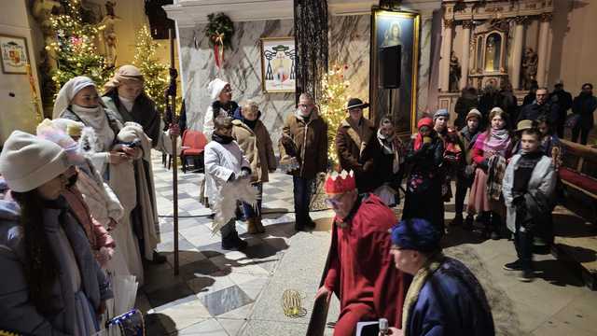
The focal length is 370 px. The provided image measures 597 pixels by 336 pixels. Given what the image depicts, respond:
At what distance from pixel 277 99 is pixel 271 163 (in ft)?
14.5

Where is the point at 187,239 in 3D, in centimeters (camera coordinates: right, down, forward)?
(-163, 104, 539)

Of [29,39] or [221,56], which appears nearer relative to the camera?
[221,56]

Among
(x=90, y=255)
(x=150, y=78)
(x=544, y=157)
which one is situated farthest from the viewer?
(x=150, y=78)

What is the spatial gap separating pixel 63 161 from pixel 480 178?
5.06 m

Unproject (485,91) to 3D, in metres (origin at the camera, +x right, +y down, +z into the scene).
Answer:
(5.07, -2.06, 10.02)

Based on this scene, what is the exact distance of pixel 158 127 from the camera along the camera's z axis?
4.39 meters

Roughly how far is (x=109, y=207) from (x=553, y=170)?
14.7 feet

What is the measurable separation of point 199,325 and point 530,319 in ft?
10.1

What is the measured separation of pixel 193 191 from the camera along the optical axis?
25.6ft

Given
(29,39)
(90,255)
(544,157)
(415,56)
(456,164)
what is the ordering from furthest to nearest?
1. (29,39)
2. (415,56)
3. (456,164)
4. (544,157)
5. (90,255)

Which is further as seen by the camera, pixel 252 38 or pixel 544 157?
pixel 252 38

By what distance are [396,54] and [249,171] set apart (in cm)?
319

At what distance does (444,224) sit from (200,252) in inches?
139

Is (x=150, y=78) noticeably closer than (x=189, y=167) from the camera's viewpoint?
No

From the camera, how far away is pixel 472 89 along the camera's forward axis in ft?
34.3

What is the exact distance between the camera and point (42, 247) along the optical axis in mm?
1769

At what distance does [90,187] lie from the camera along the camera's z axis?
9.98 ft

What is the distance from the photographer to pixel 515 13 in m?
16.6

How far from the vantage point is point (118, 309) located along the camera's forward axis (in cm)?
275

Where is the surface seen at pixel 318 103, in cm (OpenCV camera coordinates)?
(38, -124, 707)

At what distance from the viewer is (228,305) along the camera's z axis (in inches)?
147

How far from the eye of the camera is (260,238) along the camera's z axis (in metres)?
5.40
